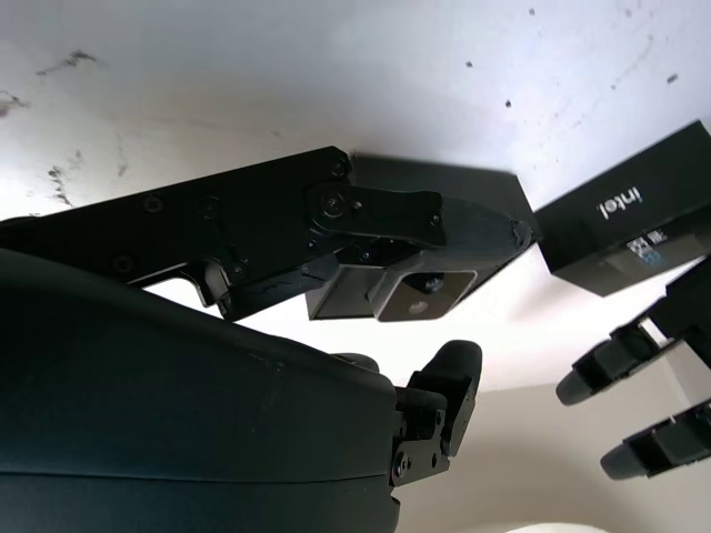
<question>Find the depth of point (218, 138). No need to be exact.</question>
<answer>~16 cm</answer>
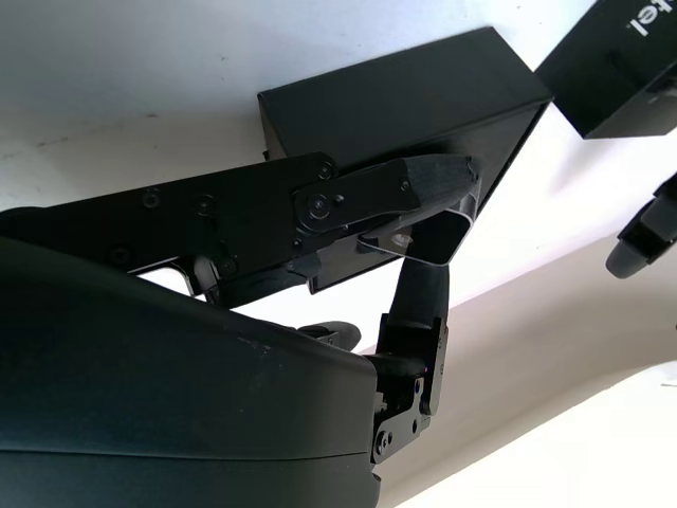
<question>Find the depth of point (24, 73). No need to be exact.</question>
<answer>~9 cm</answer>
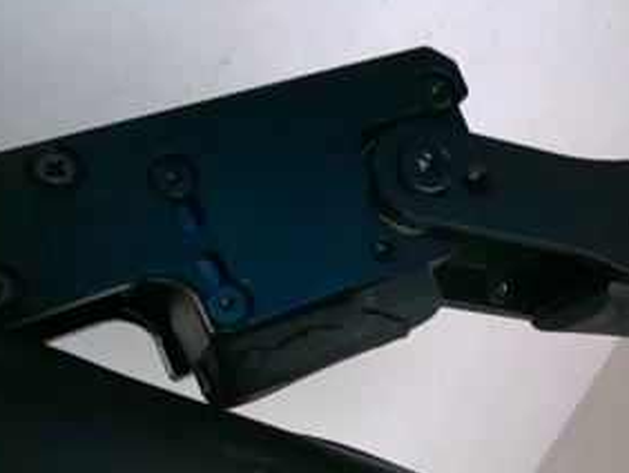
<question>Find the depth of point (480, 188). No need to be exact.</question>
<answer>~9 cm</answer>
